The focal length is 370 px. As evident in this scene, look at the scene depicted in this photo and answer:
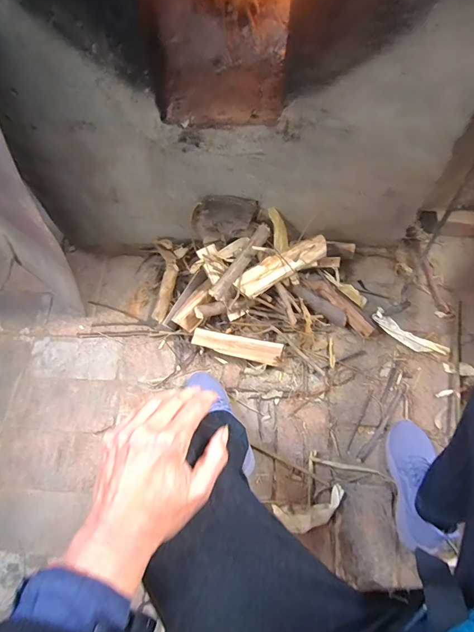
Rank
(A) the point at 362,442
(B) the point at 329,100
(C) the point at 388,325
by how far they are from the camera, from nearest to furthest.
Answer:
(B) the point at 329,100
(A) the point at 362,442
(C) the point at 388,325

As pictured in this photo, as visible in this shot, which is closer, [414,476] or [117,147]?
[414,476]

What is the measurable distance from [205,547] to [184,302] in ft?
2.093

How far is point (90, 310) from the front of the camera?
0.923m

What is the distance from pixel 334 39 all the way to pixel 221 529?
0.634 metres

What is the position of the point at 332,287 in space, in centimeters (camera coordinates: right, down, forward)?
(21.7, -6.2, 83.7)

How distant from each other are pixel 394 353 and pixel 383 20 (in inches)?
23.78

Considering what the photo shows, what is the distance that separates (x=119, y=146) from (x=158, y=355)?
0.433 meters

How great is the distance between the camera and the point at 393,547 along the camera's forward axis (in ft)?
2.211

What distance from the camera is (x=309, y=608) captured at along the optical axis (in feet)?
0.998

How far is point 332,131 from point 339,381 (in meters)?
0.491

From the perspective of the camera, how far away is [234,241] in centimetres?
86.3

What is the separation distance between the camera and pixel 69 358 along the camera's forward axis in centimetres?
86.2

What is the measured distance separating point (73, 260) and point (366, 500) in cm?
90.2

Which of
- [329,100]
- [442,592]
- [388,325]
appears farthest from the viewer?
[388,325]

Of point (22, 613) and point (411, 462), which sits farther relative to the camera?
point (411, 462)

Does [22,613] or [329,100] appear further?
[329,100]

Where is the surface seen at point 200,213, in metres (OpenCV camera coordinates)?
(-0.081, -0.226, 0.849)

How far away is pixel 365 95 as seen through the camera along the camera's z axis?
1.986ft

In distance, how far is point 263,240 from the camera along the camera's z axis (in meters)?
0.831

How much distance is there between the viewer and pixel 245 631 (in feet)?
0.872

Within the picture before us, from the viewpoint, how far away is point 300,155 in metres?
0.711

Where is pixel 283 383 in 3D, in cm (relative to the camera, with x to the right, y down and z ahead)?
(10.4, 15.3, 81.0)
